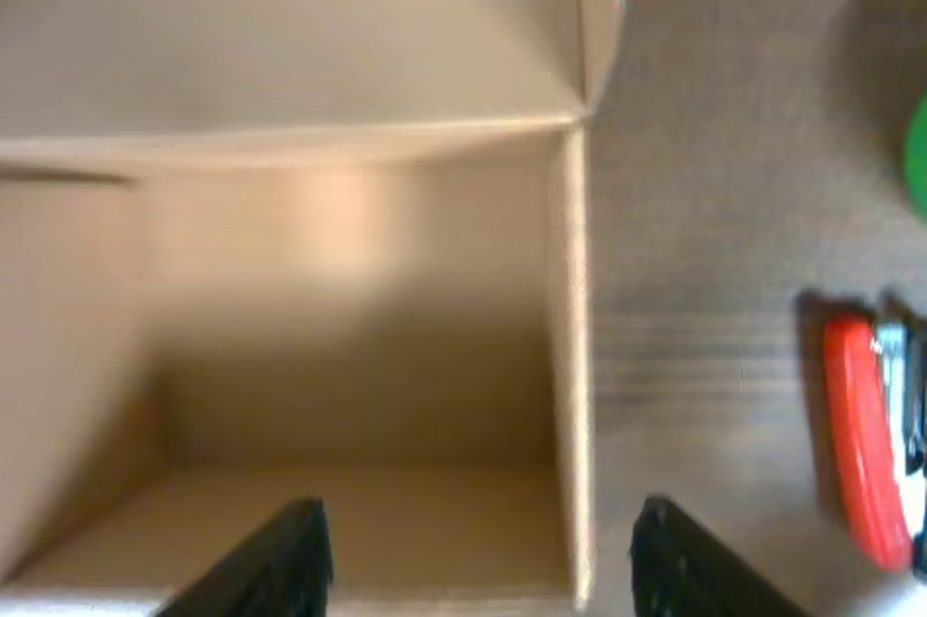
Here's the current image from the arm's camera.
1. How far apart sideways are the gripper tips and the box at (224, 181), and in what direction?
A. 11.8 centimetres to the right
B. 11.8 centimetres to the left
B. 11.8 centimetres to the left
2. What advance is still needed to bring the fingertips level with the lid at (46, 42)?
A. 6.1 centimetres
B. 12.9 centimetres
B. 12.9 centimetres
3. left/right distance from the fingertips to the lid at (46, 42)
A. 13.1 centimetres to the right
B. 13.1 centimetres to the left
B. 13.1 centimetres to the left
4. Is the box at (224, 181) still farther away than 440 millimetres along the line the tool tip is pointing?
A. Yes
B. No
B. No
